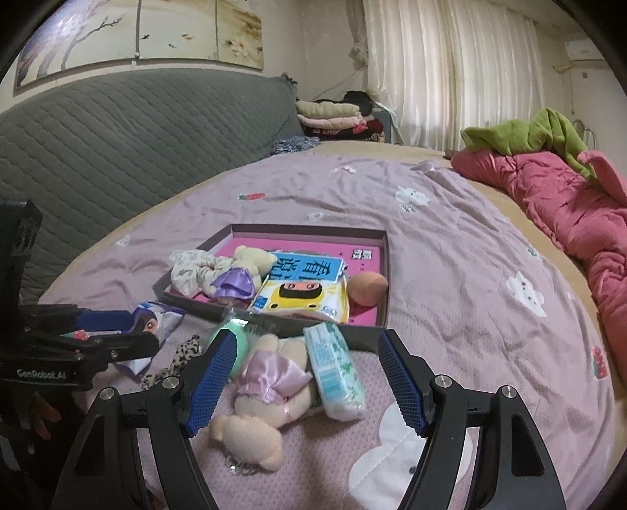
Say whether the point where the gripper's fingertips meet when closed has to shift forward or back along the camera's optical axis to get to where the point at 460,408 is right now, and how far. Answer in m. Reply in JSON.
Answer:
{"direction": "back", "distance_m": 0.072}

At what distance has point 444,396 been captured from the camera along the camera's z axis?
0.07 m

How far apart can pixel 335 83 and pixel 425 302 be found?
2.89 meters

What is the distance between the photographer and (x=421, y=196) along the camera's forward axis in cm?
56.4

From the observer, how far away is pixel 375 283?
25.6 centimetres

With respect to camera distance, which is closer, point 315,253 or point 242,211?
point 315,253

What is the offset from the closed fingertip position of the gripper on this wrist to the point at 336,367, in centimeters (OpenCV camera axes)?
(1.8, 3.5, 3.7)

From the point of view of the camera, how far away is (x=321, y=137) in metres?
1.75

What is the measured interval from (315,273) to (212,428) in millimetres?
247

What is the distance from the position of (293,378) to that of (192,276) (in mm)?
219

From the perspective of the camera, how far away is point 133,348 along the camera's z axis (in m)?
0.12

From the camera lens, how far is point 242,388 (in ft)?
0.53

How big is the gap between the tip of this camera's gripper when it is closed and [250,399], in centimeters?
7.8

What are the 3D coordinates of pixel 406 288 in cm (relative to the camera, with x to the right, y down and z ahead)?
(12.9, 2.5, 30.3)

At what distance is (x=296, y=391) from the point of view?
0.531ft

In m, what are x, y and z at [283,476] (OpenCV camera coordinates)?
(-0.020, 0.157, 0.133)

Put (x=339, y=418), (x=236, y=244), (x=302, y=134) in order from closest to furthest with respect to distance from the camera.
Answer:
(x=339, y=418) → (x=236, y=244) → (x=302, y=134)

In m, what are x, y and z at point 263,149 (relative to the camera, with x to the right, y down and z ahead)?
(-0.267, -0.705, 1.287)

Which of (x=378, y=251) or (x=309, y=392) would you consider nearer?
(x=309, y=392)

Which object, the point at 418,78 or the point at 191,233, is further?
the point at 418,78

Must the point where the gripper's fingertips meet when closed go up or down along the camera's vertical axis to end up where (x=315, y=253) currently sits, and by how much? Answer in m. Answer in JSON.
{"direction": "up", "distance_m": 0.063}

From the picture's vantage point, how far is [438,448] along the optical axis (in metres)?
0.04

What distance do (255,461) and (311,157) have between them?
1.07 m

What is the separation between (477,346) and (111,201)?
91.2 cm

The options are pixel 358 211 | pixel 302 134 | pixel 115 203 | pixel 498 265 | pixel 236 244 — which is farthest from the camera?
pixel 302 134

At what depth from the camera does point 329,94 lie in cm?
224.8

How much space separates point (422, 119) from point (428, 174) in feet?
6.88
